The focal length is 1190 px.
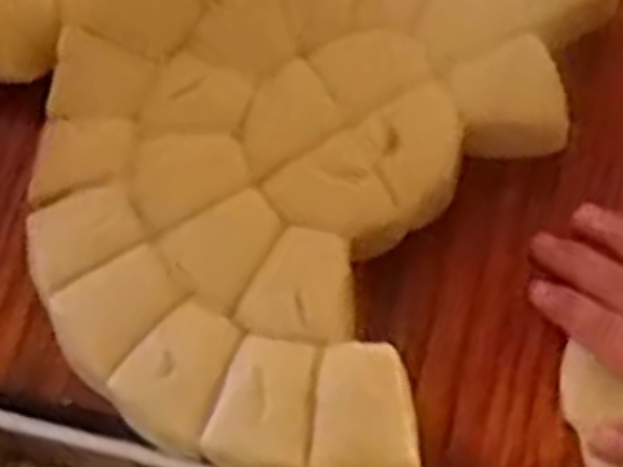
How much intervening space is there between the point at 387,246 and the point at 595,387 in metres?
0.120

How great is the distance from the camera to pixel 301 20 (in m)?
0.610

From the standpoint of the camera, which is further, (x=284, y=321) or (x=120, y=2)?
(x=120, y=2)

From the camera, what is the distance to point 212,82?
1.968 ft

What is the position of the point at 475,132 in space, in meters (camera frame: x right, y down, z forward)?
(0.082, -0.051, 0.600)

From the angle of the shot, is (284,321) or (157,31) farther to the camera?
(157,31)

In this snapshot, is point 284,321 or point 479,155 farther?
point 479,155

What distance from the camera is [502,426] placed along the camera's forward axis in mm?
559

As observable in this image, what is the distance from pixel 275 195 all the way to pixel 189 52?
0.088 m

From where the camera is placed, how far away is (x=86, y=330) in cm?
55.7

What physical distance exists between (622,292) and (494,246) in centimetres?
7.6

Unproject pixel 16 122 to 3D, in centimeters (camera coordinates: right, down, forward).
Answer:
(-16.6, -6.2, 67.9)

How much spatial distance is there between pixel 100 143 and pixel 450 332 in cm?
19.6

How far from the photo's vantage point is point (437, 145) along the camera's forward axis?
58.4 cm

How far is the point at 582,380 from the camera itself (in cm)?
55.0

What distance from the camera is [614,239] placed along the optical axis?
22.53 inches

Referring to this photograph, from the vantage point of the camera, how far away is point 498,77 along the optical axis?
0.593 meters

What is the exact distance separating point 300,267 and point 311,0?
0.477ft

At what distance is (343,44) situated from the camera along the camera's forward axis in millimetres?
606

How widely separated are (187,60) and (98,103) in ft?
0.163

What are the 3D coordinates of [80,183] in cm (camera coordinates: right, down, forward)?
(-11.2, -2.4, 58.5)
